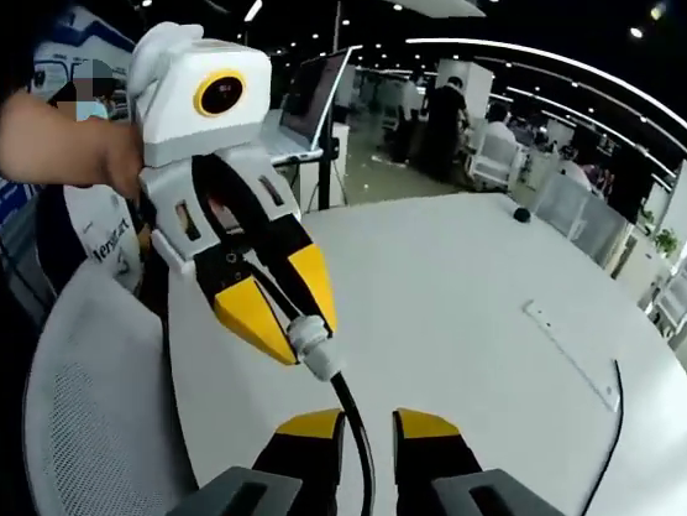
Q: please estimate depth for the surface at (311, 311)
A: About 13.3 centimetres from the camera.
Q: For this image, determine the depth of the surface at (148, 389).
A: About 22.7 centimetres.
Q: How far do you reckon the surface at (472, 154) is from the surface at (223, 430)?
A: Estimated: 280.6 centimetres.
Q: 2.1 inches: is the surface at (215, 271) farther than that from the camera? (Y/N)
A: Y
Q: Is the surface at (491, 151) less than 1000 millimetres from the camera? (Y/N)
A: N
